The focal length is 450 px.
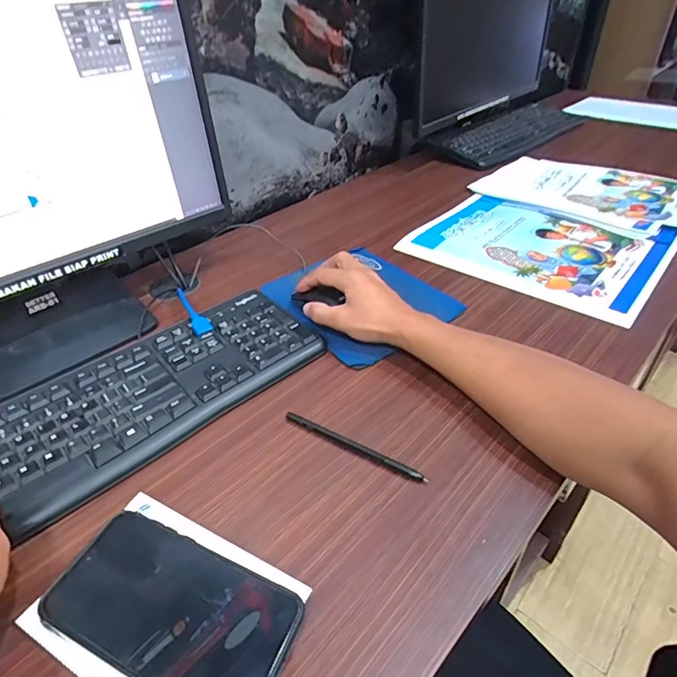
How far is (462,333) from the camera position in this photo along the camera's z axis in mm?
429

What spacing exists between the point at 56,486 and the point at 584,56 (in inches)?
75.61

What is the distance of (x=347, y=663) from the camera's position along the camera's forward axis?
274 mm

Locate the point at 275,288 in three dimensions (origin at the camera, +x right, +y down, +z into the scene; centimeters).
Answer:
(-8.1, -6.5, 58.7)

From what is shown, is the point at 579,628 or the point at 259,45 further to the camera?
the point at 579,628

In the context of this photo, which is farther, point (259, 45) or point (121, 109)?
point (259, 45)

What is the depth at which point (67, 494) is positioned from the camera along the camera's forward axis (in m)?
0.362

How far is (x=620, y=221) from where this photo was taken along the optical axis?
0.733m

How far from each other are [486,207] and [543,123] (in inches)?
20.51

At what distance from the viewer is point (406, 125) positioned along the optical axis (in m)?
0.989

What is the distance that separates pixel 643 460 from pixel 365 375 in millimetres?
246

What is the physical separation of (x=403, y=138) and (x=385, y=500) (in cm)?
89.2

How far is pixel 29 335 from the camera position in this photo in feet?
1.721

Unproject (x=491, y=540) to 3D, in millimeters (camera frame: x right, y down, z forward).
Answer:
(112, 148, 332)

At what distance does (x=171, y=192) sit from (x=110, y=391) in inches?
10.18

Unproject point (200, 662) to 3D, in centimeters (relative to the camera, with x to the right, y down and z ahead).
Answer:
(-8.1, 19.0, 26.5)

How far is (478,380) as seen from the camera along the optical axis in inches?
15.71

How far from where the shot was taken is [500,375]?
15.12 inches

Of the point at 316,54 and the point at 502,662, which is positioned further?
the point at 316,54

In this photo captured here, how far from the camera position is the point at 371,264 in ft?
2.107

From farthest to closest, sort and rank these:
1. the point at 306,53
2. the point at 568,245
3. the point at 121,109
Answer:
the point at 306,53 > the point at 568,245 > the point at 121,109

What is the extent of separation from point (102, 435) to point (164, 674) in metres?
0.207

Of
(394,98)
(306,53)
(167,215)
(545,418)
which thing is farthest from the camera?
(394,98)
